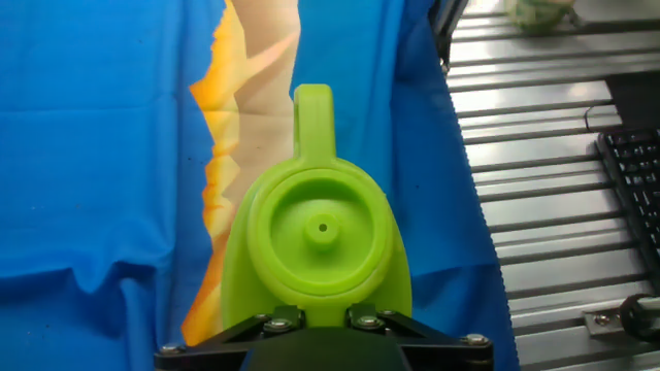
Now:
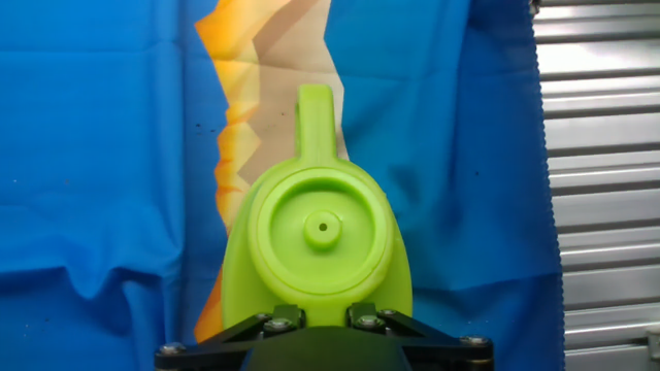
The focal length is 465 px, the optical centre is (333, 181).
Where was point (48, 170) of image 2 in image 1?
[62, 198]
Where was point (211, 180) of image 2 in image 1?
[199, 200]
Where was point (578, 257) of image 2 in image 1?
[510, 250]
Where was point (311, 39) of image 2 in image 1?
[279, 94]
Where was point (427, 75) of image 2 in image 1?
[370, 114]
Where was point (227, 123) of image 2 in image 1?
[213, 156]
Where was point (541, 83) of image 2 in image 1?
[460, 119]
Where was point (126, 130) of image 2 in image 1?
[130, 164]
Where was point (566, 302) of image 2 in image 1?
[507, 289]
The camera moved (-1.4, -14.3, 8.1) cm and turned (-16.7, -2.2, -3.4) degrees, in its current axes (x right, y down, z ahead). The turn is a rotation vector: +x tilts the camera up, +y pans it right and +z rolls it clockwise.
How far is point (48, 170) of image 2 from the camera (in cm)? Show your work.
Same point in image 1: (62, 198)
Lens distortion: small
Corrected for the turn = (62, 198) rotated by (16.7, 2.2, 3.4) degrees = (79, 45)
Disparity in y = 45 - 170 = -125 px
Pixels from centre = 45 - 181 = -136 px
Depth = (focal length · move down - pixels from centre · move ahead) / disparity = (465 · (-14.3) - (-136) · 8.1) / (-125) = (-6649.5 - (-1101.6)) / (-125) = -5547.9 / (-125) = 44.4 cm
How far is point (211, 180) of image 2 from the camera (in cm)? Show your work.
Same point in image 1: (199, 200)
Lens distortion: small
Corrected for the turn = (199, 200) rotated by (16.7, 2.2, 3.4) degrees = (217, 55)
Disparity in y = 55 - 180 = -125 px
Pixels from centre = 55 - 181 = -126 px
Depth = (focal length · move down - pixels from centre · move ahead) / disparity = (465 · (-14.3) - (-126) · 8.1) / (-125) = (-6649.5 - (-1020.6)) / (-125) = -5628.9 / (-125) = 45.0 cm
